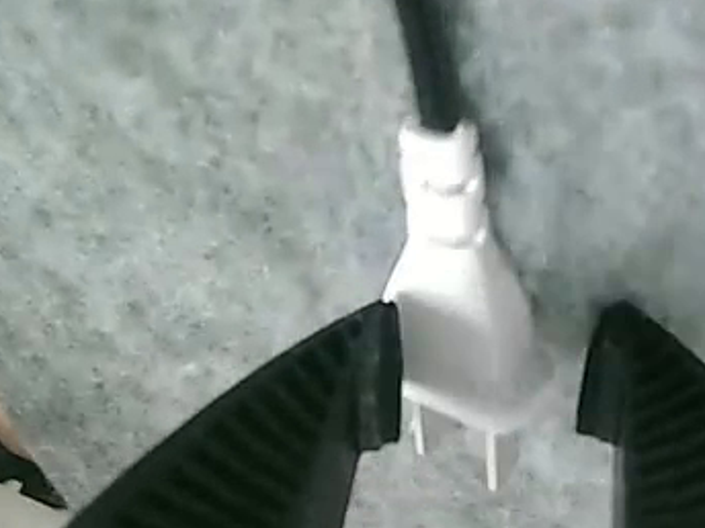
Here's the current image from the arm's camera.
A string stretched from the plug at (455, 291) to pixel (123, 37) would measure 55 mm.
The estimated depth of pixel (695, 436) from the camera is 94 mm.
Comparing pixel (431, 412) and pixel (642, 355), the smaller distance from the camera belongs to pixel (642, 355).
The estimated depth of the plug at (455, 291) from the camera is 118 mm.
Straight-line distance, pixel (564, 353) to pixel (431, 412): 22 mm.
From the viewpoint of this photo, pixel (564, 353) is 127 mm away.
